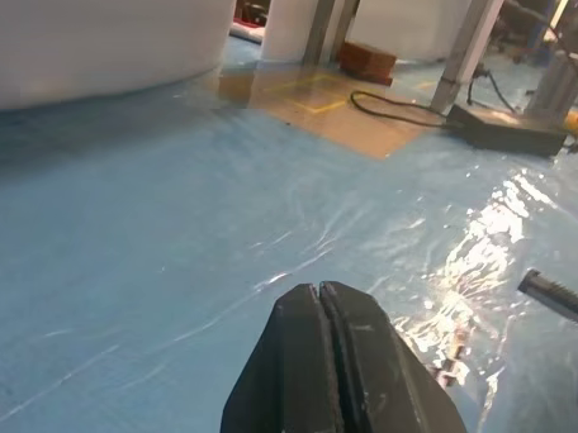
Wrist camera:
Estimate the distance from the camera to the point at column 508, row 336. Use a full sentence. The point at column 508, row 336 sits 40.7 cm from the camera.
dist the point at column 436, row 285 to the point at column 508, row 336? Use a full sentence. In the real scene, the point at column 436, row 285 and the point at column 508, row 336 are separated by 7.5 cm, point to point.
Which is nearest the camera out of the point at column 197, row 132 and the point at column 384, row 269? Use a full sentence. Depth-wise, of the point at column 197, row 132 and the point at column 384, row 269, the nearer is the point at column 384, row 269.
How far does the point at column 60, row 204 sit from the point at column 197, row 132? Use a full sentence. The distance from the point at column 197, row 132 to the point at column 60, row 204 is 25.9 cm.
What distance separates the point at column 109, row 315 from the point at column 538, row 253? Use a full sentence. Between the point at column 109, row 315 and the point at column 538, row 253, the distance is 46.5 cm.
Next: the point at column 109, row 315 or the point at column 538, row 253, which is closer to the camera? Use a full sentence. Between the point at column 109, row 315 and the point at column 538, row 253, the one that comes first in depth is the point at column 109, row 315.
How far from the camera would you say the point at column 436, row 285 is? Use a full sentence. In camera coordinates, the point at column 436, row 285 has a depth of 45.4 cm.
